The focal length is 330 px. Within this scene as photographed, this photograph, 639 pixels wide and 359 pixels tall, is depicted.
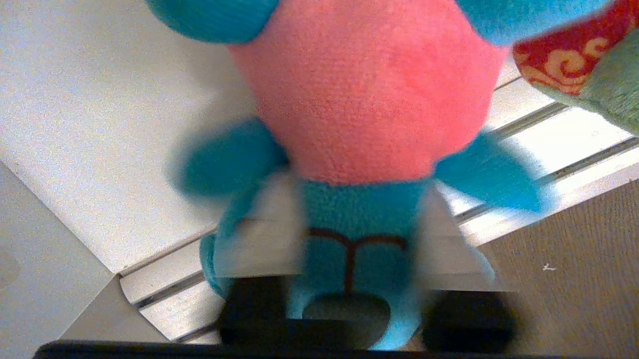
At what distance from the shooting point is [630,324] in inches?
15.68

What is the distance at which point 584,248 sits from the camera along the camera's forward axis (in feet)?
1.185

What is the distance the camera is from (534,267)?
368 mm

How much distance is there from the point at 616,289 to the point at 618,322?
51mm

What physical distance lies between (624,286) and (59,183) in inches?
22.02

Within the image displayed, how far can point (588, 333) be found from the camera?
1.320 feet

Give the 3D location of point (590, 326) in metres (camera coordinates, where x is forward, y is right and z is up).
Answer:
(0.399, 0.339, -0.179)

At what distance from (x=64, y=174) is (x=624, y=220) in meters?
0.511

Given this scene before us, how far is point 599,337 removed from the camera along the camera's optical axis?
402 mm

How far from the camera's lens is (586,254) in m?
0.364

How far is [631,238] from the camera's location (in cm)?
35.8

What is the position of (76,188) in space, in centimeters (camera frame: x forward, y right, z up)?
(18.3, -13.8, -0.2)

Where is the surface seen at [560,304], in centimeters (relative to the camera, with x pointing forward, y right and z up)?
(38.6, 29.2, -14.6)

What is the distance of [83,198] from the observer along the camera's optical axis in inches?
7.28

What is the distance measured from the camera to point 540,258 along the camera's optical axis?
1.194ft
